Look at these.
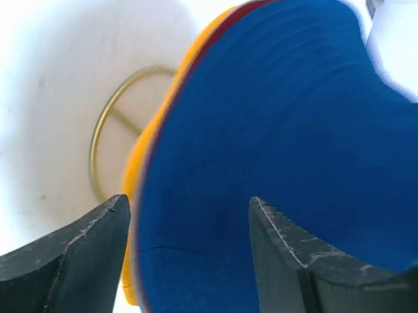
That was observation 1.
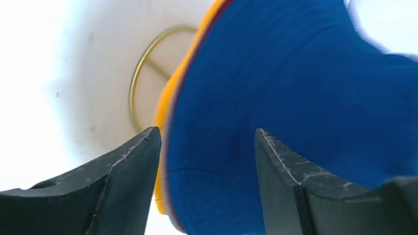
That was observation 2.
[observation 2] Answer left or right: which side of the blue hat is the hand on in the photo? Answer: Left
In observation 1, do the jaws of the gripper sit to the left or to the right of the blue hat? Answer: Left
